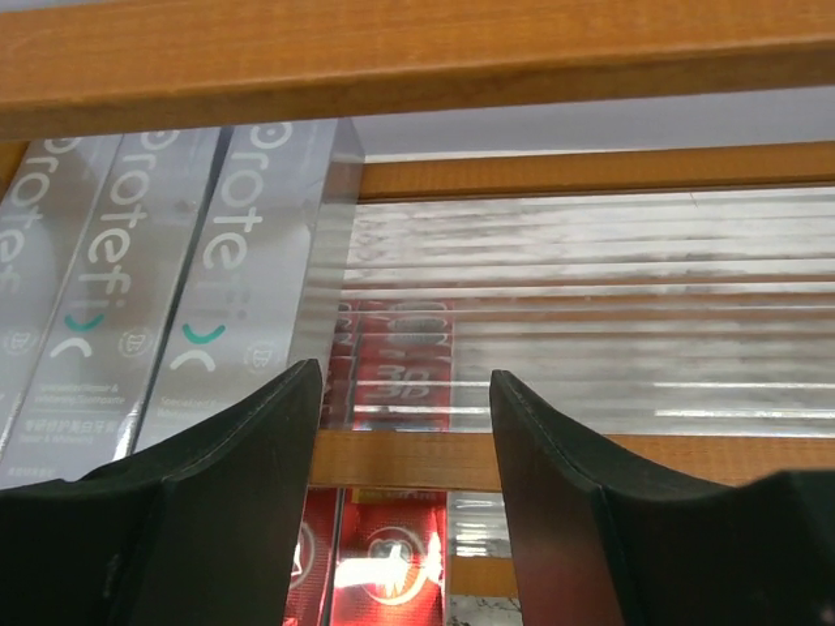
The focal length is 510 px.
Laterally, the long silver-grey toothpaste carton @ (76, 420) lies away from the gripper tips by 4.1 in to the left.
